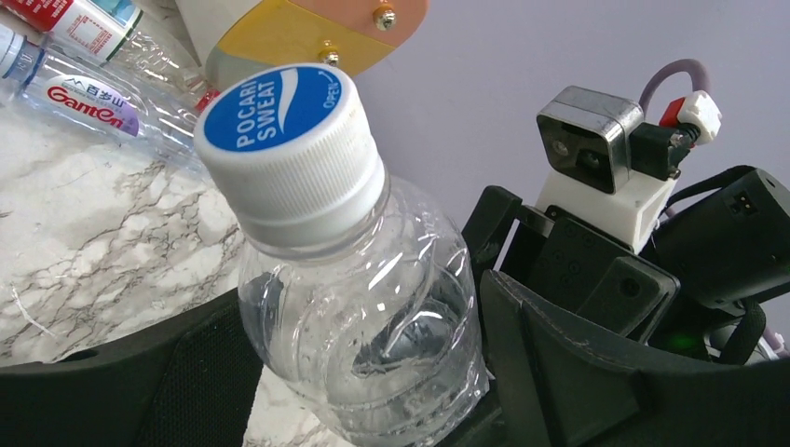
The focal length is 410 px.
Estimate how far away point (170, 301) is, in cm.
34.5
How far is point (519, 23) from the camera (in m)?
0.648
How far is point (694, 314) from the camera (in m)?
0.247
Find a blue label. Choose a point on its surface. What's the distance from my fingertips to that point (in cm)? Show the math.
Where the fingertips would meet: pixel (378, 279), depth ≈ 14.9 cm
Blue label: pixel (272, 109), depth ≈ 7.8 cm
Forward = object depth − fingertip depth = 7.8 − 14.9 = -7.1 cm
Right of the fingertips ≈ -1.7 cm
Down from the fingertips ≈ -4.2 cm
Total distance = √(forward² + right² + down²) = √((-7.1)² + (-1.7)² + (-4.2)²) = 8.4 cm
